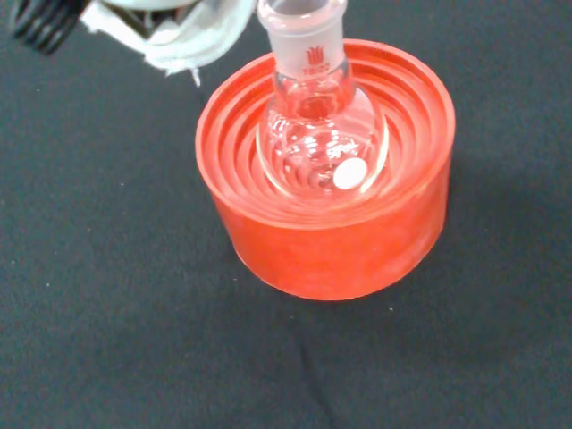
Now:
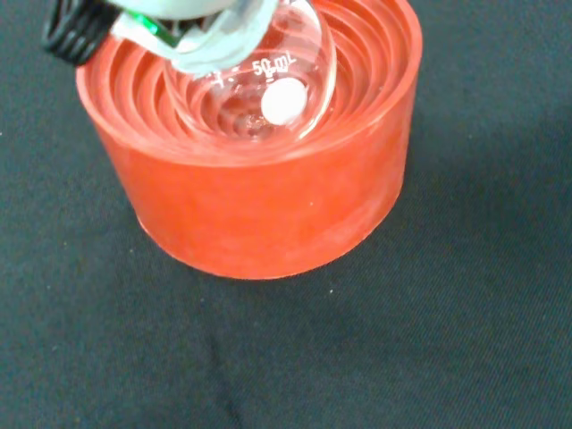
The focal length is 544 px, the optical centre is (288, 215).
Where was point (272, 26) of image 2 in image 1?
[340, 118]
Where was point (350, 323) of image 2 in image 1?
[407, 334]
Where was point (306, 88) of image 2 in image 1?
[366, 162]
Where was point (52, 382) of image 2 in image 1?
[188, 381]
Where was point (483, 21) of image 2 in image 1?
[512, 66]
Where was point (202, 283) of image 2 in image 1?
[291, 304]
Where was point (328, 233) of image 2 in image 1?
[387, 266]
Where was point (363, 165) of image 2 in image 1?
[413, 219]
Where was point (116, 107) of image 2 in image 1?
[226, 179]
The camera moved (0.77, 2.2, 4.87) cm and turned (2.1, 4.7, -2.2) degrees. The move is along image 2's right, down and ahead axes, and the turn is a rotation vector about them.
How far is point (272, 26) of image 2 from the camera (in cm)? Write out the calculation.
Same point in image 1: (340, 118)
Lens distortion: small
Corrected for the turn = (340, 118) rotated by (-2.1, -4.7, 2.2) degrees = (298, 140)
Parallax in y = 140 − 26 = 114 px
Pixels from centre = 140 − 215 = -75 px
Depth = (focal length × move down − pixels from centre × move ahead) / parallax = (544 × 2.2 − (-75) × 4.87) / 114 = (1196.8 − (-365.25)) / 114 = 1562.05 / 114 = 13.7 cm
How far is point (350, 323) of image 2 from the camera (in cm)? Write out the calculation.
Same point in image 1: (407, 334)
Lens distortion: small
Corrected for the turn = (407, 334) rotated by (-2.1, -4.7, 2.2) degrees = (357, 357)
Parallax in y = 357 − 323 = 34 px
Pixels from centre = 357 − 215 = 142 px
Depth = (focal length × move down − pixels from centre × move ahead) / parallax = (544 × 2.2 − 142 × 4.87) / 34 = (1196.8 − 691.54) / 34 = 505.26 / 34 = 14.9 cm
